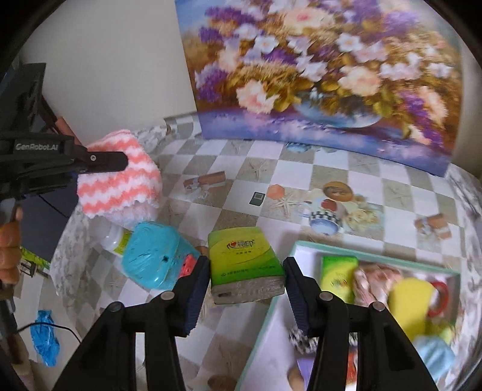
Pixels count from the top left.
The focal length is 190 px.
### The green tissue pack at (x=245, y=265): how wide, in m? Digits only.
0.045

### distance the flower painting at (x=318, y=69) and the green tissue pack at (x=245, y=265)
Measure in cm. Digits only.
32.7

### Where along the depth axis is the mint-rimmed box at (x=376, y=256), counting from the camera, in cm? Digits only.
18.1

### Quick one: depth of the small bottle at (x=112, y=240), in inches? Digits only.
9.9

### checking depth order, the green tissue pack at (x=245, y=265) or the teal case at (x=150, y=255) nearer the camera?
green tissue pack

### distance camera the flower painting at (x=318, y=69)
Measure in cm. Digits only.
22.8

